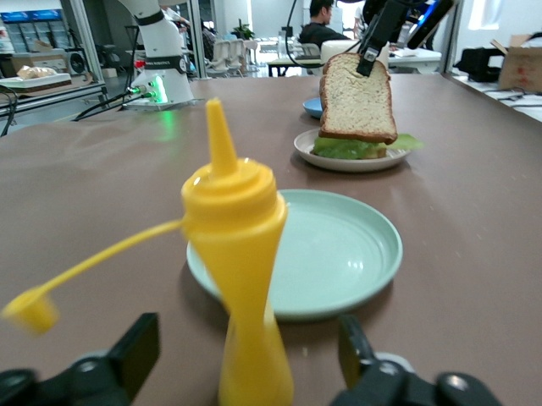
**Estimate the distance from the camera to pixel (101, 353).
a. 0.147 m
b. 0.096 m
c. 0.063 m
d. 0.226 m**
d

**Depth to the yellow squeeze bottle seen at (240, 253), please.
a. 0.200 m
b. 0.376 m
c. 0.107 m**
c

**Find the real distance, not the image one, between the yellow squeeze bottle seen at (240, 253) and the beige plate seen at (339, 161).
a. 0.129 m
b. 0.229 m
c. 0.718 m
d. 0.406 m**
d

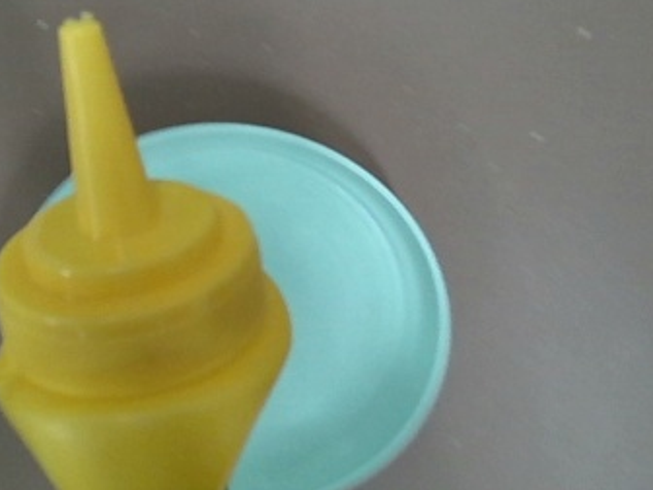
**Estimate the distance from the camera to the yellow squeeze bottle seen at (131, 310).
a. 0.051 m
b. 0.094 m**
b

**Depth to the mint-green plate seen at (358, 310), please.
a. 0.741 m
b. 0.361 m**
b

**Find the real distance, not the image one, between the yellow squeeze bottle seen at (131, 310) and the mint-green plate seen at (358, 310).
a. 0.271 m
b. 0.482 m**
a

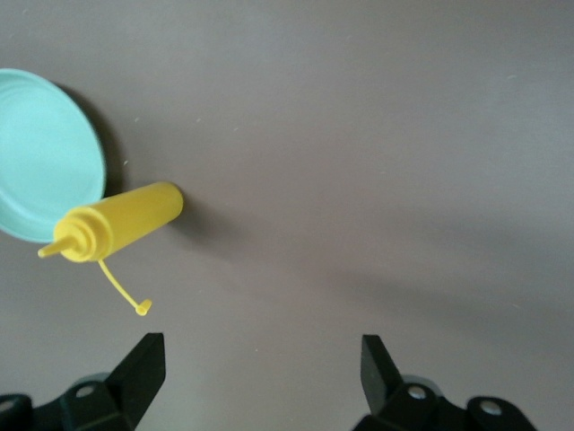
**Estimate the distance from the camera to the bottle seen at (115, 223).
a. 0.290 m
b. 0.134 m**
a

**Depth to pixel (469, 215), please.
a. 2.461 m
b. 0.368 m
c. 0.693 m
d. 1.306 m**
b

**Find the real distance, not the image one, between the bottle seen at (115, 223) and pixel (82, 84).
a. 0.207 m
b. 0.361 m**
a

